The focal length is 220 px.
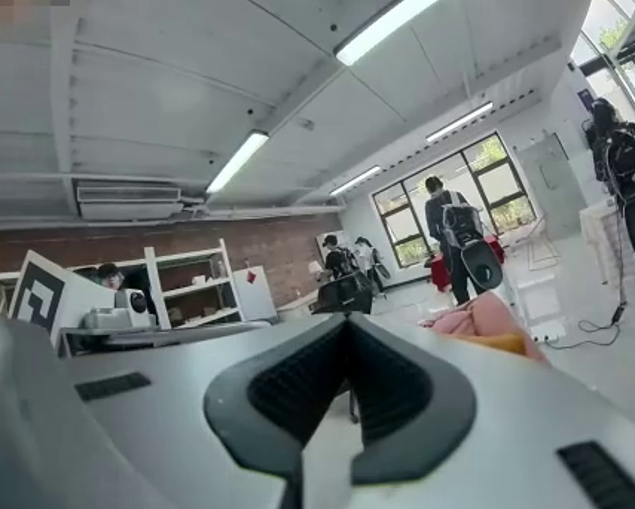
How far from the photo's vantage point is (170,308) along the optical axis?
9.663 ft

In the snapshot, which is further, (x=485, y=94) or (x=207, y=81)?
(x=485, y=94)

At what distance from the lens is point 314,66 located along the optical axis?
60.92 inches

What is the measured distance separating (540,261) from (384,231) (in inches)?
134.87

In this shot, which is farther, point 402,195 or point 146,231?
point 402,195

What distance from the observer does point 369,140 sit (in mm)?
3249

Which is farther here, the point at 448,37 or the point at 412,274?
the point at 412,274

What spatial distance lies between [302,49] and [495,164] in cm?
469.5

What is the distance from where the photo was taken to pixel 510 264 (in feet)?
10.25

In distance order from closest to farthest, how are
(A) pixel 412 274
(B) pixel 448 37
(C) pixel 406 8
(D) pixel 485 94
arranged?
(C) pixel 406 8 < (B) pixel 448 37 < (D) pixel 485 94 < (A) pixel 412 274

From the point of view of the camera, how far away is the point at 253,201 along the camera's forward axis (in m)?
4.42

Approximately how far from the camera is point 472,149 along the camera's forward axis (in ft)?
12.84

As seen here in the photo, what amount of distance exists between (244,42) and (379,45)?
3.962 feet

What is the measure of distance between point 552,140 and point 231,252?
245.79 inches

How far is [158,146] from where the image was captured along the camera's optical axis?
2.03 metres

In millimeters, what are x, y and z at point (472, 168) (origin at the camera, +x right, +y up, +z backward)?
(3469, 1807, -4021)

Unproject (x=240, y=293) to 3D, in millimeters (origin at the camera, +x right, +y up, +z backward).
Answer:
(-1107, -581, -3260)

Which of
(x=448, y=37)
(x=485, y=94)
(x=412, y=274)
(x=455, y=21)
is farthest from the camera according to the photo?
(x=412, y=274)

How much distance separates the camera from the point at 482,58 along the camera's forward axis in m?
1.61

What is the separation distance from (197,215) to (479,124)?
573.7 cm

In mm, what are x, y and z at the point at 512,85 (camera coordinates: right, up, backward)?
(3319, 2754, -2222)

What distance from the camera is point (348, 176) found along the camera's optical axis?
445.9 centimetres

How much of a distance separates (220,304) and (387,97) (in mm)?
3836
